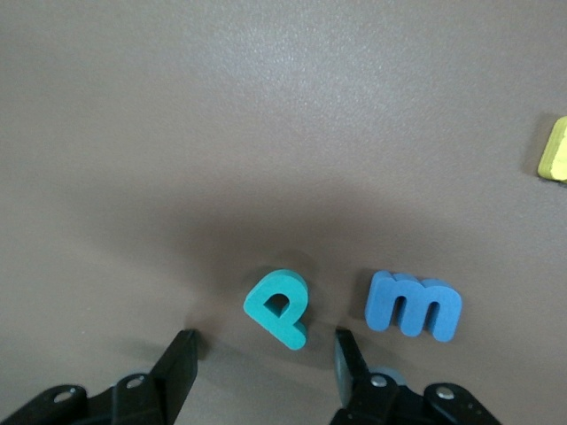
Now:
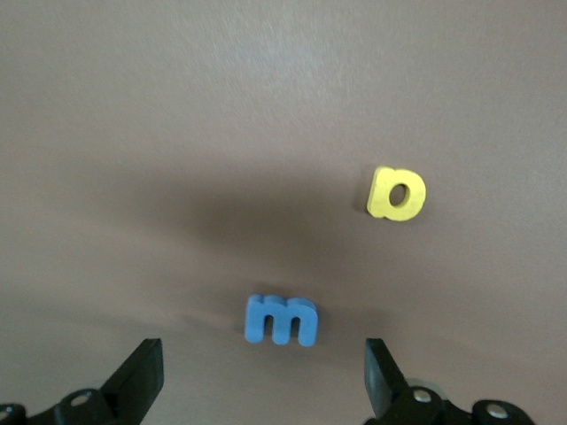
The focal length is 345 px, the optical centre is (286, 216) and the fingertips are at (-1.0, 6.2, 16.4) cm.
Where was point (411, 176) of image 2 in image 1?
out of view
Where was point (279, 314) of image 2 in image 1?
[414, 296]
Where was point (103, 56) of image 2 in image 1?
out of view
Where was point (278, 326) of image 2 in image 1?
[411, 311]
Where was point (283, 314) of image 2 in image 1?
[420, 297]
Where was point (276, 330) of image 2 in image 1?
[408, 317]
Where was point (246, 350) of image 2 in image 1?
[367, 338]
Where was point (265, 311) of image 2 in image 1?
[397, 290]
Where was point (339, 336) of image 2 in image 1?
[482, 334]
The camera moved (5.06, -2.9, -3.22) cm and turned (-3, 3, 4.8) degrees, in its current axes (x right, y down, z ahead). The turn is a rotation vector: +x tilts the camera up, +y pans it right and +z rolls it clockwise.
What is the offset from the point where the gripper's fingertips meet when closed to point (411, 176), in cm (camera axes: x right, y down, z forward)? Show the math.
Same point in image 1: out of view, so can't triangulate
Estimated depth ≈ 16.1 cm
Right of the camera = (x − centre x) × depth ÷ focal length = (411 − 286) × 16.1 ÷ 345 = 5.8 cm
Down from the camera = (y − centre y) × depth ÷ focal length = (176 − 216) × 16.1 ÷ 345 = -1.9 cm
From the fingertips = (right, down, depth) − fingertips = (5.8, -1.9, 16.1) − (-1.0, 6.2, 16.4) = (6.8, -8.1, -0.3) cm
Between the fingers? no
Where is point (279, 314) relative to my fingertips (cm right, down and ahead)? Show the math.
Same point in image 1: (414, 296)
Lens distortion: small
Without the rotation = (414, 296) rotated by (3, -3, -4.8) degrees = (398, 266)
Shift in x = 398 − 279 = 119 px
Pixels from centre = 398 − 286 = 112 px
Depth = (focal length × move right − pixels from centre × move ahead) ÷ shift = (345 × 5.06 − 112 × (-3.22)) ÷ 119 = (1745.7 − (-360.64)) ÷ 119 = 2106.34 ÷ 119 = 17.7 cm
Right of the camera = (x − centre x) × depth ÷ focal length = (279 − 286) × 17.7 ÷ 345 = -0.4 cm
Down from the camera = (y − centre y) × depth ÷ focal length = (314 − 216) × 17.7 ÷ 345 = 5.0 cm
From the fingertips = (right, down, depth) − fingertips = (-0.4, 5.0, 17.7) − (-1.0, 6.2, 16.4) = (0.6, -1.2, 1.3) cm
Between the fingers? maybe
